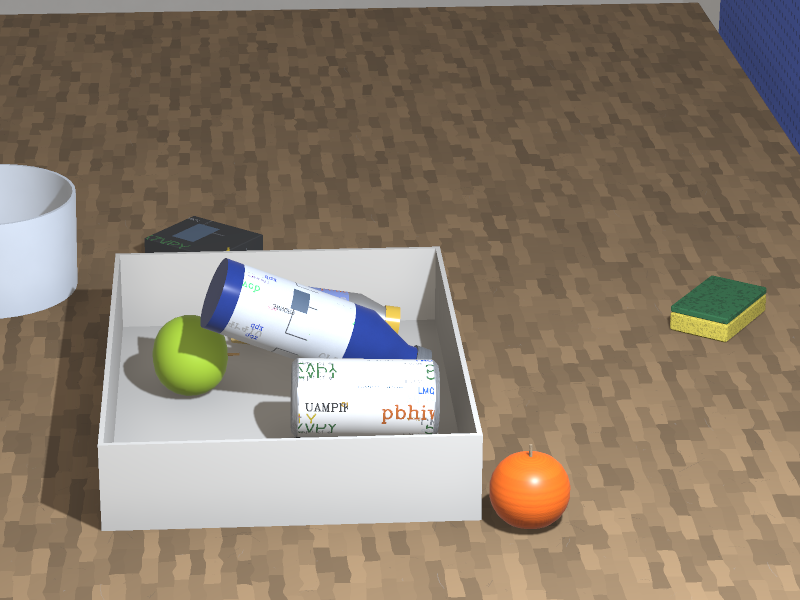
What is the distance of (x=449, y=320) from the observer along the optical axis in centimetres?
219.1

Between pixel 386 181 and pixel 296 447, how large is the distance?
79.3 centimetres

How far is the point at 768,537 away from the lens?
1.964 meters

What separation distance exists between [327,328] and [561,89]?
0.970m

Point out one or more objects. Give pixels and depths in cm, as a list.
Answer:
- bottle [297, 318]: 209.9 cm
- sponge [718, 308]: 232.2 cm

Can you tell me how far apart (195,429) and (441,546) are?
288 mm

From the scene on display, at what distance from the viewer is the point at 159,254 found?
2.305 meters

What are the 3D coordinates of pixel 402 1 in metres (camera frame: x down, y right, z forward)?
(-0.609, 0.005, 5.100)

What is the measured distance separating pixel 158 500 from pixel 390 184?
806mm

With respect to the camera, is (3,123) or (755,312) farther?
(3,123)

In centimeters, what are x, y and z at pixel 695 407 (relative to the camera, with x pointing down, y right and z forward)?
(9.4, 25.8, 218.2)

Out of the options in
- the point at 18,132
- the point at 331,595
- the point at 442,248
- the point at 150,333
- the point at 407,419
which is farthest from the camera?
the point at 18,132

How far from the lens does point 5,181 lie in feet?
8.114

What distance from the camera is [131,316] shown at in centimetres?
232.8

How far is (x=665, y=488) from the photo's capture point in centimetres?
204.0

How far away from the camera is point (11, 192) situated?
2.477 meters

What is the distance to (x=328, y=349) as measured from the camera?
6.925 feet

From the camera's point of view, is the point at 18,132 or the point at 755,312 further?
the point at 18,132
